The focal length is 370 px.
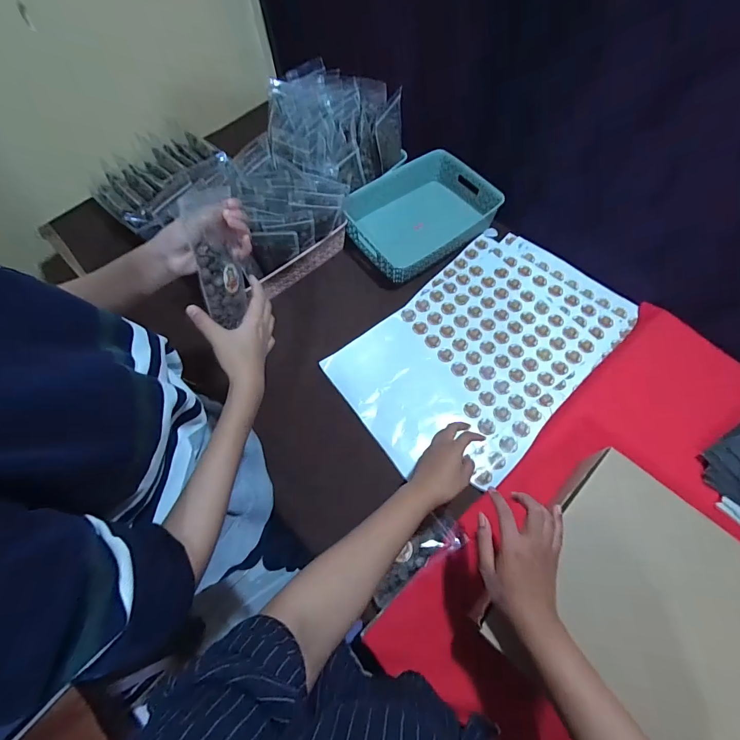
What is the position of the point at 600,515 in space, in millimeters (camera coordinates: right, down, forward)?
(292, 184, 473)

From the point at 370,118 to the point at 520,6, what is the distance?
13.10 inches

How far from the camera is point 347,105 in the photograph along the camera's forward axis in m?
0.853

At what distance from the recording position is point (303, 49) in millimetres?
1077

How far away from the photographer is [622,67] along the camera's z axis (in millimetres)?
581

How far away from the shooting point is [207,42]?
1.085 m

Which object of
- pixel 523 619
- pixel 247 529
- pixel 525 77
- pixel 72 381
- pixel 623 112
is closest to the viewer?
pixel 72 381

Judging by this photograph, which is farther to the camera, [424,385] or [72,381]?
[424,385]

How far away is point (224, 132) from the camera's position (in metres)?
1.193

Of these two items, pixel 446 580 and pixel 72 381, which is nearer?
pixel 72 381

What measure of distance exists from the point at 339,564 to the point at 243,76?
1389 mm

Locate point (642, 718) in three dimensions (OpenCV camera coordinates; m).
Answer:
(0.288, 0.369, 0.396)

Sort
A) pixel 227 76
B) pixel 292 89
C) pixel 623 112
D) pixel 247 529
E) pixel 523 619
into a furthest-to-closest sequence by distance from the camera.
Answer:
pixel 227 76, pixel 292 89, pixel 623 112, pixel 247 529, pixel 523 619

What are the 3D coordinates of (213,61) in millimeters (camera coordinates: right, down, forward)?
(-465, -914, 1106)

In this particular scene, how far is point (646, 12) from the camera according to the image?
21.13 inches

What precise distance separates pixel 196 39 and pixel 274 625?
1453 millimetres

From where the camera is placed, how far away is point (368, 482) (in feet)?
2.261

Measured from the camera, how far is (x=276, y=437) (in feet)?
2.156

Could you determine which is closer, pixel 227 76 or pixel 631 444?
pixel 631 444

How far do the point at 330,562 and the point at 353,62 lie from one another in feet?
4.186

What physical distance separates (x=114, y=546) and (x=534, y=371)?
68.9 cm

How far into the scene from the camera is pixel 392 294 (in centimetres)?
80.5

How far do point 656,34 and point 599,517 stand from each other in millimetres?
684
